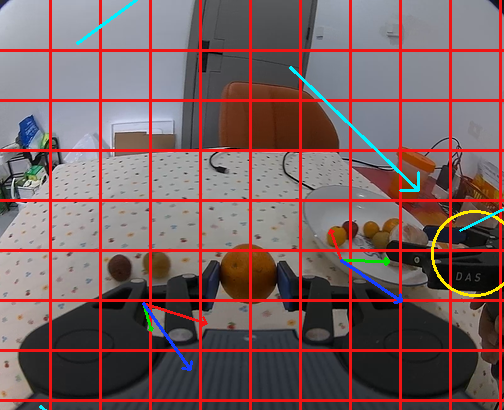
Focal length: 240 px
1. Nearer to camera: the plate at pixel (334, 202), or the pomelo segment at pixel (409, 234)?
pomelo segment
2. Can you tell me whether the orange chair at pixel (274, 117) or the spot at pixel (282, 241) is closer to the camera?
spot at pixel (282, 241)
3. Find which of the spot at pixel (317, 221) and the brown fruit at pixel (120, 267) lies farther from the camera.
spot at pixel (317, 221)
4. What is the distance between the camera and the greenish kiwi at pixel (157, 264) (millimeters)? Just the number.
204
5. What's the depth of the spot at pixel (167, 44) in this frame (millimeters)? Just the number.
1211
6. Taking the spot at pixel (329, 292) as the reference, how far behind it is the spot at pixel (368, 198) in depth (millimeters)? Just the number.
262
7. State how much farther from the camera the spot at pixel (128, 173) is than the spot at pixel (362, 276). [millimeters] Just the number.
176
